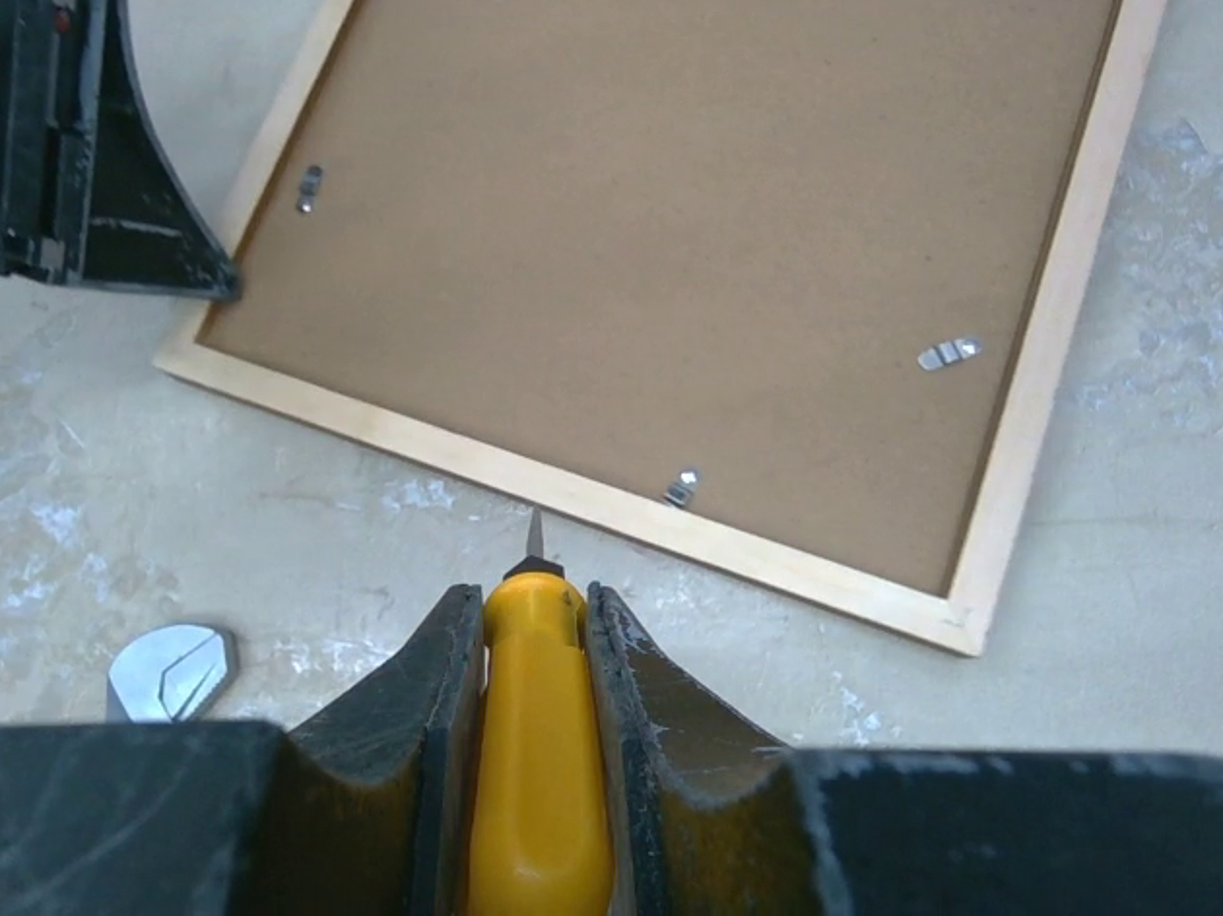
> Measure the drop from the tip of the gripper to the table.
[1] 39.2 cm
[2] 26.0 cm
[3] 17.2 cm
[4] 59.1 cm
[3]
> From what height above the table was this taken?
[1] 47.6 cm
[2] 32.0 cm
[2]
